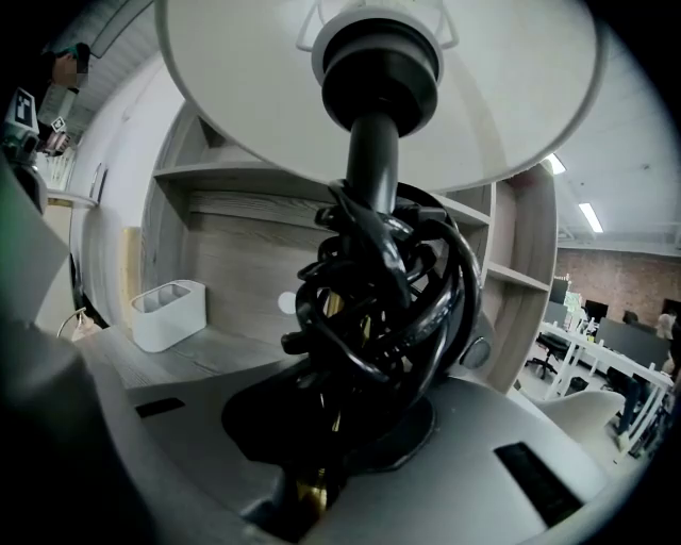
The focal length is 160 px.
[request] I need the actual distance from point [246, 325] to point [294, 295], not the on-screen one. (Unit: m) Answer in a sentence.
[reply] I'd say 0.149 m.
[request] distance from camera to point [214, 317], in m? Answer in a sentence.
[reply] The depth is 0.342 m.
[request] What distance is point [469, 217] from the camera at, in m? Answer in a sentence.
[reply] That's 0.193 m.
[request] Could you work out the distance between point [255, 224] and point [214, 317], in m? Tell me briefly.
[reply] Close to 0.261 m.
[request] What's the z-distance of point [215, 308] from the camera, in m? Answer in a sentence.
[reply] It's roughly 0.340 m from the lens.
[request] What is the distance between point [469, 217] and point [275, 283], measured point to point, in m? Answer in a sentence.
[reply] It's about 0.378 m.
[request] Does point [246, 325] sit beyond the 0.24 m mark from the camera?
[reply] Yes
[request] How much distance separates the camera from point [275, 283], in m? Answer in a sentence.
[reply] The camera is 0.337 m from point [275, 283].
